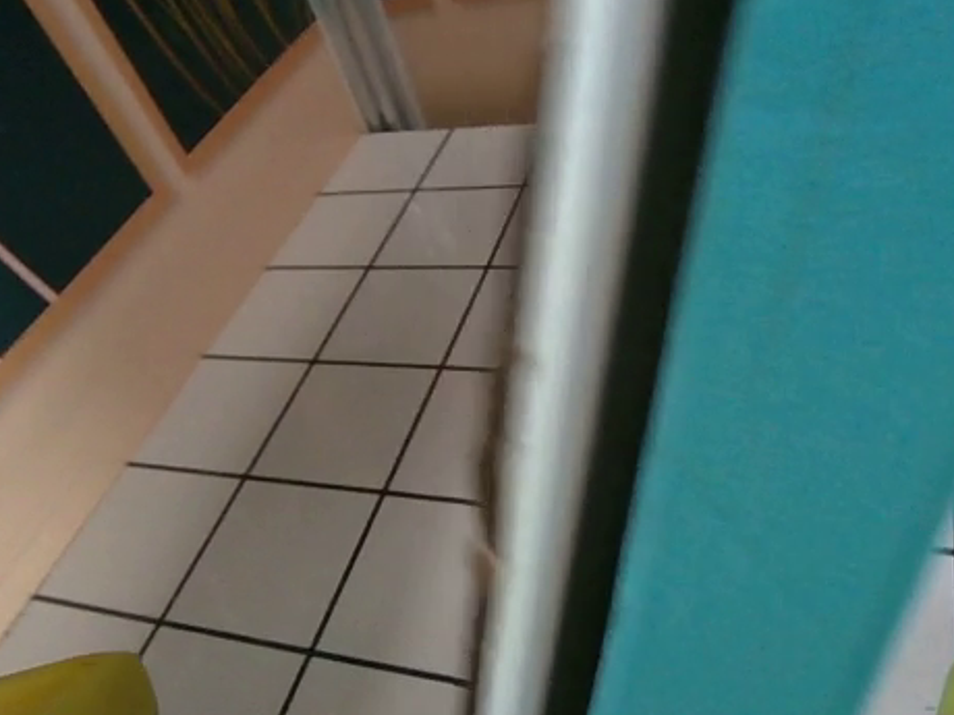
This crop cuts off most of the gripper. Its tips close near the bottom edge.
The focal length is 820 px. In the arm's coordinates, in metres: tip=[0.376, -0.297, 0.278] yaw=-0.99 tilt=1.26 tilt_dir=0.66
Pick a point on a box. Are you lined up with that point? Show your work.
Box: at (870, 398)
Spot straight below the gripper: below the picture
Error right in the picture ≈ 0.034 m
Error up in the picture ≈ 0.001 m
Picture right, in the arm's axes = (cos(yaw), sin(yaw)) = (cos(-0.99), sin(-0.99)) = (0.549, -0.836)
Picture up, in the arm's axes = (-sin(yaw), cos(yaw)) = (0.836, 0.549)
Move = error right × picture right + error up × picture up = 0.034 × (0.549, -0.836) + 0.001 × (0.836, 0.549) = (0.020, -0.028) m
Goal = tip + move = (0.376, -0.297) + (0.020, -0.028) = (0.396, -0.325) m
Distance to move = √(0.020² + (-0.028)²) = 0.034 m
Lined up (within 0.02 m)? 0.034 ≥ 0.02, so no
